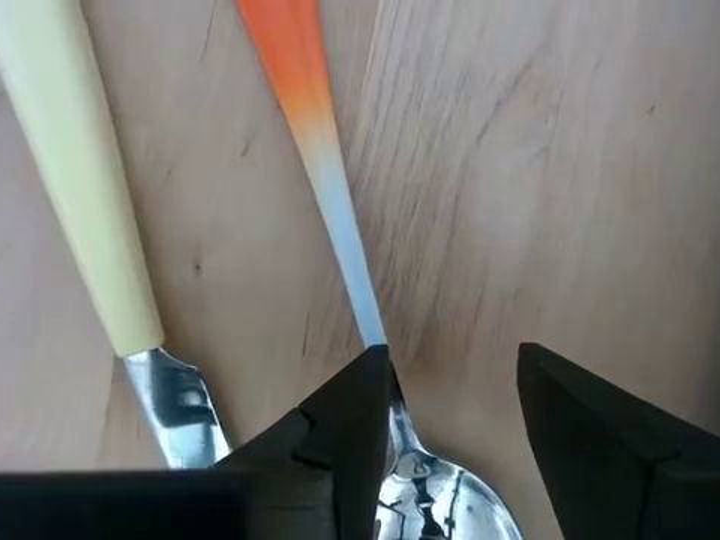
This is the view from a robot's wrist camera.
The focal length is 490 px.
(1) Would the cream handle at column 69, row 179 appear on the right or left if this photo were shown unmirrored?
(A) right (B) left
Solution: (B)
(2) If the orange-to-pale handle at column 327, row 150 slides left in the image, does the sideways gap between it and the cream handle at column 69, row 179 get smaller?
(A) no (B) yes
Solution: (B)
